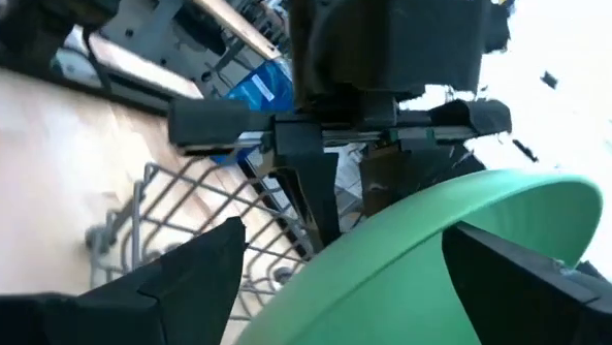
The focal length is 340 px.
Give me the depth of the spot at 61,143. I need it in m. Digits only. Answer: 0.369
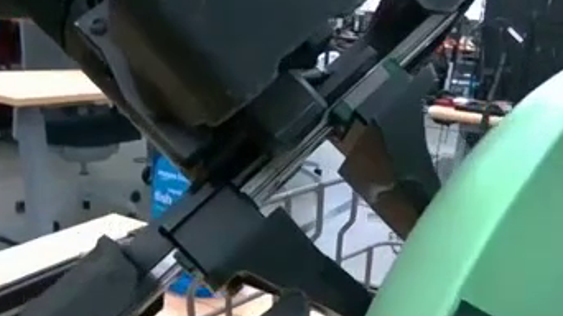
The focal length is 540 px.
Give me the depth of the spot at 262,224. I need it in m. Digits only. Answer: 0.152
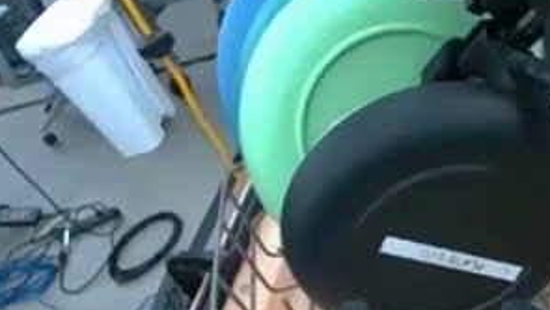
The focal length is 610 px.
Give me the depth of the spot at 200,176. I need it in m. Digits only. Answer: 2.462
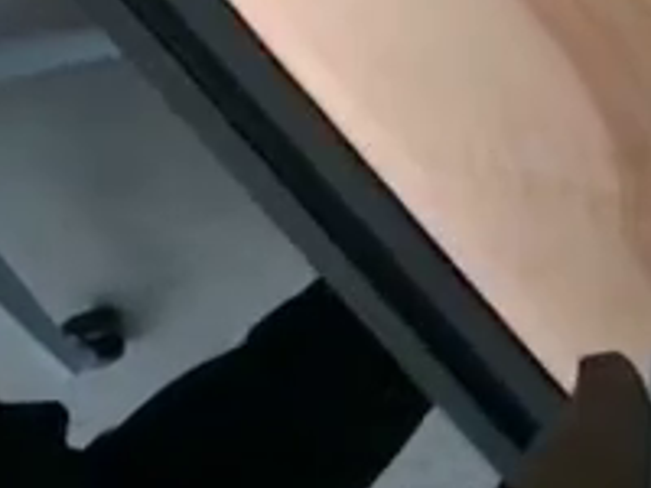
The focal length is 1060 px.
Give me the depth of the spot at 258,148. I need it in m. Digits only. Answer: 0.180
